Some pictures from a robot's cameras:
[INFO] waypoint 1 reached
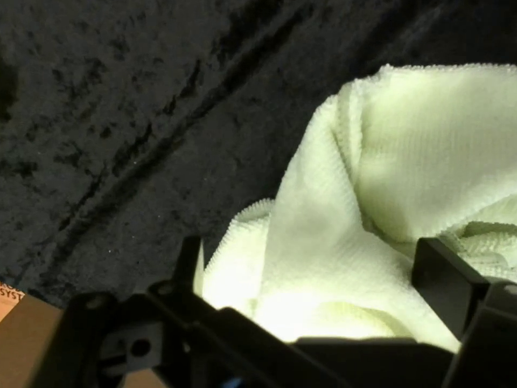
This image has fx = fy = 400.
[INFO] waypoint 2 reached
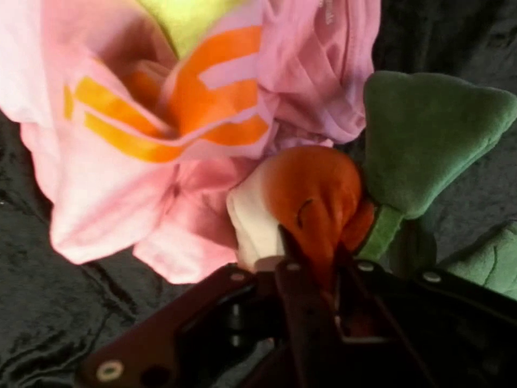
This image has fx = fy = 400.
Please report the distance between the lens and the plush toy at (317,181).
15.6 centimeters

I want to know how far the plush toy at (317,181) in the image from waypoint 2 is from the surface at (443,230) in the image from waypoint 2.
25.1 centimeters

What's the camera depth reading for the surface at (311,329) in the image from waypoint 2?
9.1 centimeters

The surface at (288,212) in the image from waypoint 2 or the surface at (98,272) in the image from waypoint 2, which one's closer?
the surface at (288,212) in the image from waypoint 2

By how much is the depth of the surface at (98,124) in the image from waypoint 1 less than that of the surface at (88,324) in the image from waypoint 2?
17.0 centimeters

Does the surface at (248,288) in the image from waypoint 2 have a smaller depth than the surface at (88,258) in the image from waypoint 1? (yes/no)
yes

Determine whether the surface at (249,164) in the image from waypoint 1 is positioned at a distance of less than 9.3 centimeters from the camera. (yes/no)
no

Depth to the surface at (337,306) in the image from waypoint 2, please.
13.5 centimeters

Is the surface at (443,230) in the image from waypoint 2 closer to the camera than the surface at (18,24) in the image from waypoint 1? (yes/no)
no

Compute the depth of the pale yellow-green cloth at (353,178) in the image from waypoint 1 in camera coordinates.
16.8 centimeters

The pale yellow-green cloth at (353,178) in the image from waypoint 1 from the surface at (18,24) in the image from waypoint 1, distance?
18.1 centimeters

